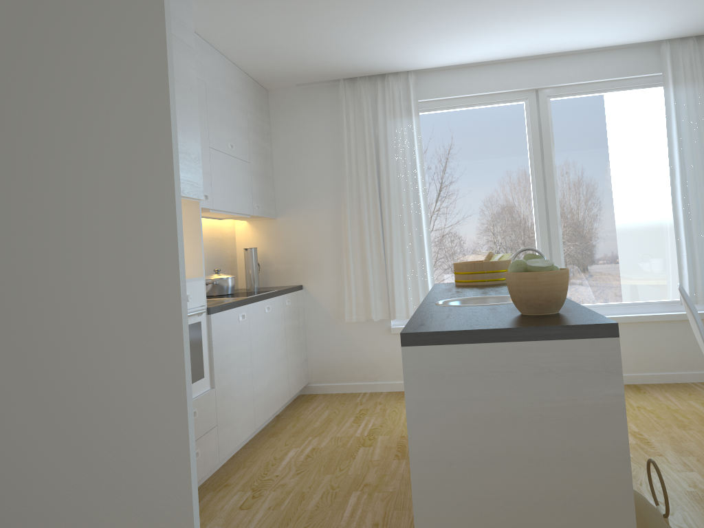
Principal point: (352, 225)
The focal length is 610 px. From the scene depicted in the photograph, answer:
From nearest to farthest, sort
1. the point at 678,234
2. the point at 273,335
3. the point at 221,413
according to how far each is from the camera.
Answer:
the point at 221,413, the point at 273,335, the point at 678,234

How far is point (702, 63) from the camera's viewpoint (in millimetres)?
4800

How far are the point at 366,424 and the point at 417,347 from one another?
2.68 m

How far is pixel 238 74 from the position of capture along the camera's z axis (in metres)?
4.74

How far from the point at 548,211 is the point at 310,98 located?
2.27 m

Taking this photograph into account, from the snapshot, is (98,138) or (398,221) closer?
(98,138)

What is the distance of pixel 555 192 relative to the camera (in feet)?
16.6

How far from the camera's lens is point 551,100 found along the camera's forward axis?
16.8 feet

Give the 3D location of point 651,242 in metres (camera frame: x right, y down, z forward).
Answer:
(2.43, 0.14, 4.94)

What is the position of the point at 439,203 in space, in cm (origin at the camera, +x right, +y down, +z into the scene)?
(76, -19, 525)

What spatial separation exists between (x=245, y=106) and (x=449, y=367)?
356 centimetres

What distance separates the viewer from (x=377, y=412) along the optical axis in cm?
452

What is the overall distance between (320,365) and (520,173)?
2382 mm

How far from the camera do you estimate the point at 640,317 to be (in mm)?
4808

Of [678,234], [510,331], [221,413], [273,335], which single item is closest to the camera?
[510,331]

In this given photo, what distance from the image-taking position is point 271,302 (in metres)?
4.45

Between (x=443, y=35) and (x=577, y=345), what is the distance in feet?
10.4

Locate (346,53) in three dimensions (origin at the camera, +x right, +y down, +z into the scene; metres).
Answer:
(-0.04, -1.30, 4.59)

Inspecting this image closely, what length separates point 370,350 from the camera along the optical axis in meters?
5.22

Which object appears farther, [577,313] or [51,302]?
[577,313]

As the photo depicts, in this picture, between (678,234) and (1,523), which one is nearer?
(1,523)

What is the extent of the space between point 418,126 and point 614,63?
166 cm

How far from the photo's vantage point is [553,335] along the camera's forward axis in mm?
1695
